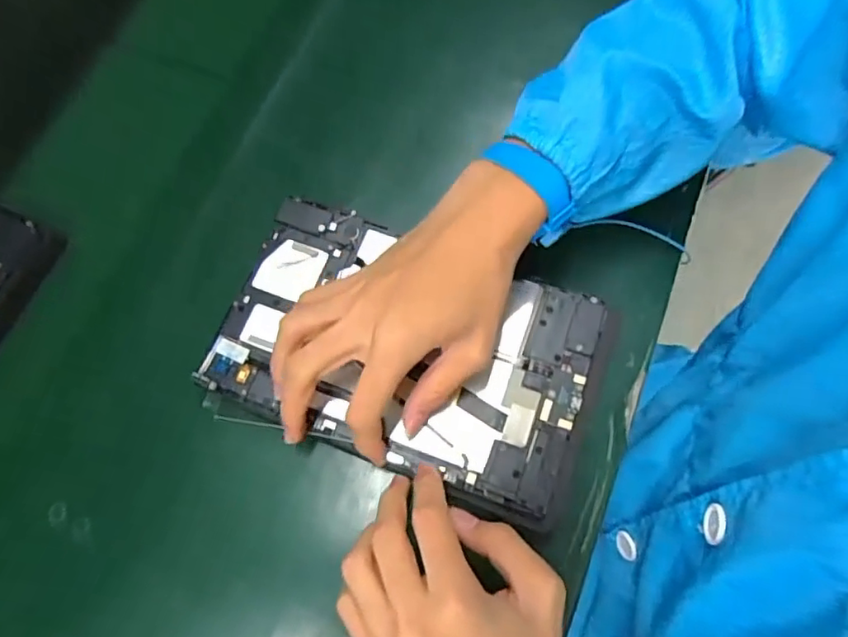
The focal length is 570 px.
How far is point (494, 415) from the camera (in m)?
0.378
